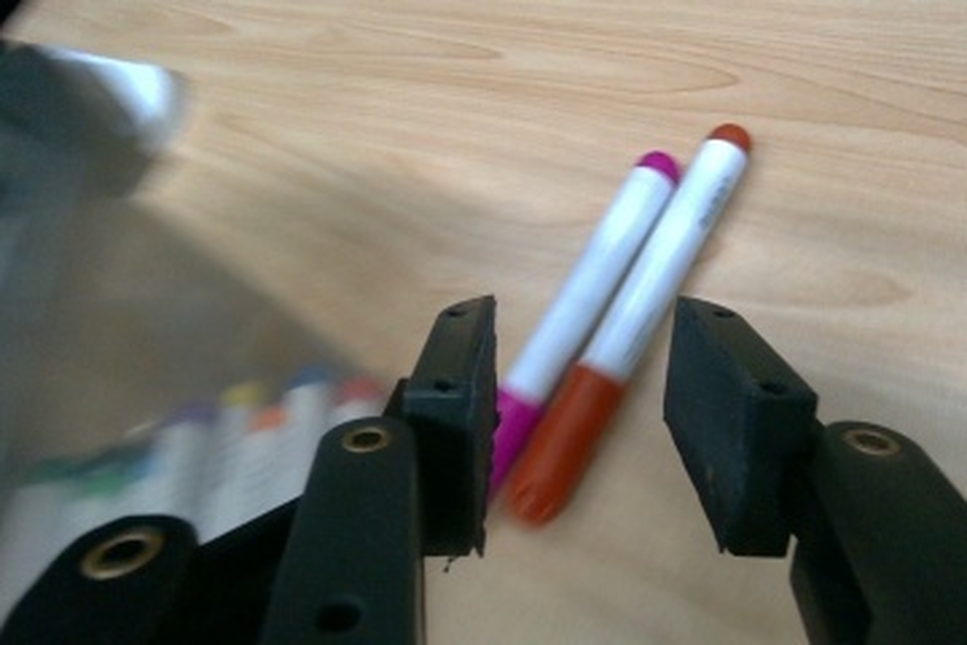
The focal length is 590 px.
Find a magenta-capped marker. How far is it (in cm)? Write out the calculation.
Position in the image: (589, 288)
Edges: (551, 307), (588, 329)
Apparent span = sqrt((588 - 551)^2 + (329 - 307)^2) = 43 px
Real span ≈ 1.3 cm
Depth = focal length * real span / apparent span = 590 * 1.3 / 43 = 17.8 cm
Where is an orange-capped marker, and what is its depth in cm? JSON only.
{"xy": [662, 264], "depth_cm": 16.9}
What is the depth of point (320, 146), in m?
0.26
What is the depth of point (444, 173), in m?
0.23
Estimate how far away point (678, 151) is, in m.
0.20
